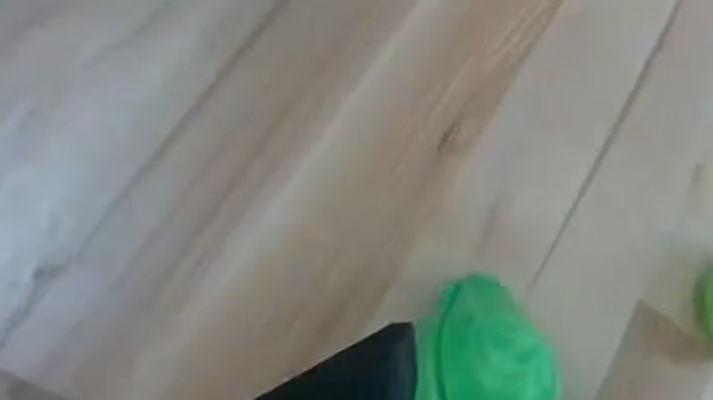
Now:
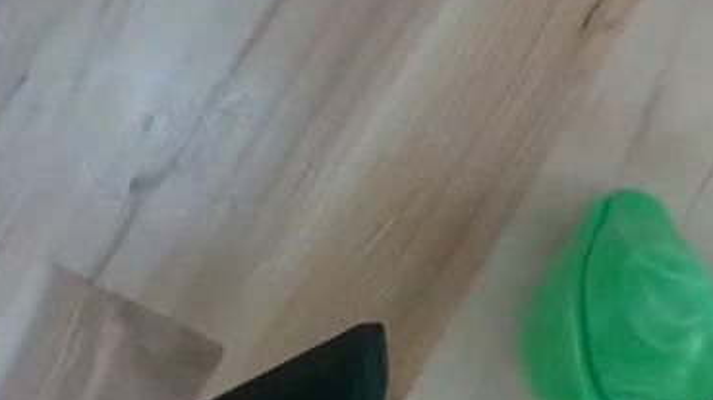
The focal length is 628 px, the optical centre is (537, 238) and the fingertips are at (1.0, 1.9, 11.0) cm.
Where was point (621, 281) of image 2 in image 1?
[469, 342]
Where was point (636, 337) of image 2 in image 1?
[483, 387]
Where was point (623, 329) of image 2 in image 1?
[472, 381]
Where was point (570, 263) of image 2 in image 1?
[429, 330]
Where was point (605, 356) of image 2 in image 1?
out of view
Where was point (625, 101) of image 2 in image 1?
[474, 205]
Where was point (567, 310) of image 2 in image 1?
[427, 366]
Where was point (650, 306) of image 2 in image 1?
[492, 360]
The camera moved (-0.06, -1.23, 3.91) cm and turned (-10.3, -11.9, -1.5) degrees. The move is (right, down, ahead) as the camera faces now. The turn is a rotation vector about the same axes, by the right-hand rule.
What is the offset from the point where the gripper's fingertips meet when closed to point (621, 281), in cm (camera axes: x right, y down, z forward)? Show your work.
In image 1: (469, 342)
Lens distortion: small
Corrected for the turn = (469, 342) rotated by (10.3, 11.9, 1.5) degrees = (599, 228)
Disparity in y = 228 - 281 = -53 px
Pixels from centre = 228 - 238 = -10 px
Depth = (focal length * move down - pixels from centre * move ahead) / disparity = (628 * (-1.23) - (-10) * 3.91) / (-53) = (-772.44 - (-39.1)) / (-53) = -733.34 / (-53) = 13.8 cm
Right of the camera = (x - centre x) * depth / focal length = (621 - 537) * 13.8 / 628 = 1.8 cm
Down from the camera = (y - centre y) * depth / focal length = (281 - 238) * 13.8 / 628 = 0.9 cm
Offset = (right, down, depth) - fingertips = (1.8, 0.9, 13.8) - (1.0, 1.9, 11.0) = (0.8, -1.0, 2.8) cm
Would closing now pinch that exact spot? no
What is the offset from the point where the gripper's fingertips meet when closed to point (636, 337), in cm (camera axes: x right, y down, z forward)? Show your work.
In image 1: (483, 387)
Lens distortion: small
Corrected for the turn = (483, 387) rotated by (10.3, 11.9, 1.5) degrees = (612, 272)
Disparity in y = 272 - 337 = -65 px
Pixels from centre = 272 - 238 = 34 px
Depth = (focal length * move down - pixels from centre * move ahead) / disparity = (628 * (-1.23) - 34 * 3.91) / (-65) = (-772.44 - 132.94) / (-65) = -905.38 / (-65) = 13.9 cm
Right of the camera = (x - centre x) * depth / focal length = (636 - 537) * 13.9 / 628 = 2.2 cm
Down from the camera = (y - centre y) * depth / focal length = (337 - 238) * 13.9 / 628 = 2.2 cm
Offset = (right, down, depth) - fingertips = (2.2, 2.2, 13.9) - (1.0, 1.9, 11.0) = (1.2, 0.3, 2.9) cm
Would closing now pinch that exact spot? no
